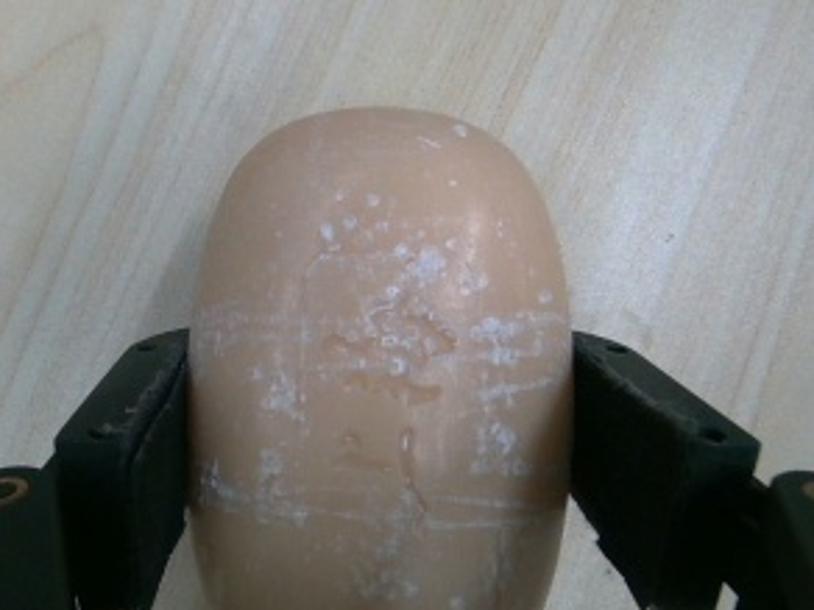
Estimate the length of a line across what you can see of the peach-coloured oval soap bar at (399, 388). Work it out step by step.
Real size: about 5.2 cm
Edge pixels: (190, 388), (570, 388)
Size in the image = 570 - 190 = 380 px
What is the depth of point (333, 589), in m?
0.07
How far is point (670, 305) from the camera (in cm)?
12.3
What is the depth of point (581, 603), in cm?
11.9
